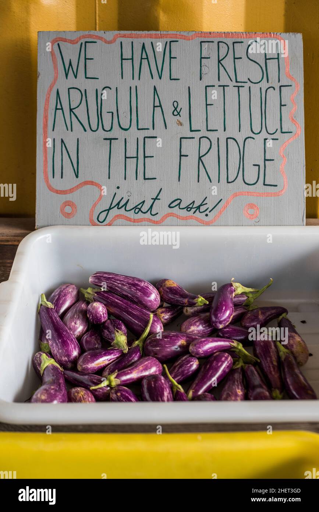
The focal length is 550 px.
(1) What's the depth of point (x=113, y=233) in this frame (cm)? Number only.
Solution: 79.2
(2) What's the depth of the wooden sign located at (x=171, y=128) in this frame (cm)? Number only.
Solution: 83.1
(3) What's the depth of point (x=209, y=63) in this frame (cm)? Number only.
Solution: 83.9
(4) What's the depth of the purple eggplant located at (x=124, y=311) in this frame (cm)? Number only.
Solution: 72.5
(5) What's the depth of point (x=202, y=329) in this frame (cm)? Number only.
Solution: 71.2
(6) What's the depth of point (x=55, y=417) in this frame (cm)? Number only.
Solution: 52.0
